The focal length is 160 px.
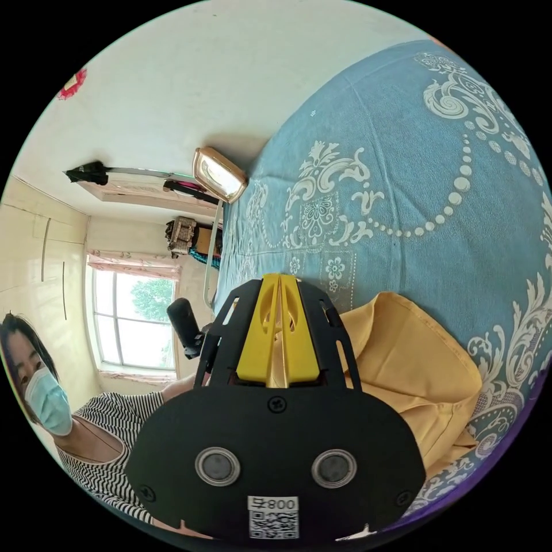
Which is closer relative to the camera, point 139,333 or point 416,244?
point 416,244

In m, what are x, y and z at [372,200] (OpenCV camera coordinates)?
(0.145, -0.119, 0.198)

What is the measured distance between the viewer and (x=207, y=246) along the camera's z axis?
258.5 centimetres

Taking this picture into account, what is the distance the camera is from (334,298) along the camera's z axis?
0.251m

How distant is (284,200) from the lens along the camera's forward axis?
1.442ft

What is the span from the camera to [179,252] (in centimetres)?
241.0

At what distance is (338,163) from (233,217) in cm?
91.0

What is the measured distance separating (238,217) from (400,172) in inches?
34.81

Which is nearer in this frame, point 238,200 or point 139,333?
point 238,200

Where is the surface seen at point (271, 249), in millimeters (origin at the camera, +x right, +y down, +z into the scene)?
(-12, -94, 481)

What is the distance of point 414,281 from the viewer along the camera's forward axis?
0.143 metres

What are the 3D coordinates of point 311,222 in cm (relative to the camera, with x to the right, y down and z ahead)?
(7.6, -12.5, 32.7)

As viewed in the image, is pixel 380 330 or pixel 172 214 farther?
pixel 172 214

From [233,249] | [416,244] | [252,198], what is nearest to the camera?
[416,244]

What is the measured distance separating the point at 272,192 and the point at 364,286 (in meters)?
0.461

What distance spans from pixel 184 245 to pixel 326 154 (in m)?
2.560

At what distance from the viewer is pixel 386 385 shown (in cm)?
13.7

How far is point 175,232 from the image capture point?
2.169m

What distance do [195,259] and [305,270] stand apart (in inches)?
125.36

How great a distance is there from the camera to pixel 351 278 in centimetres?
22.7

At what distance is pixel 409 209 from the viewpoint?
14.8 centimetres

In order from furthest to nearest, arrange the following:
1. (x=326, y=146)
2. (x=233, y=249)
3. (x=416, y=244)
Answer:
(x=233, y=249), (x=326, y=146), (x=416, y=244)

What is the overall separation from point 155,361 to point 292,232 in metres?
4.679
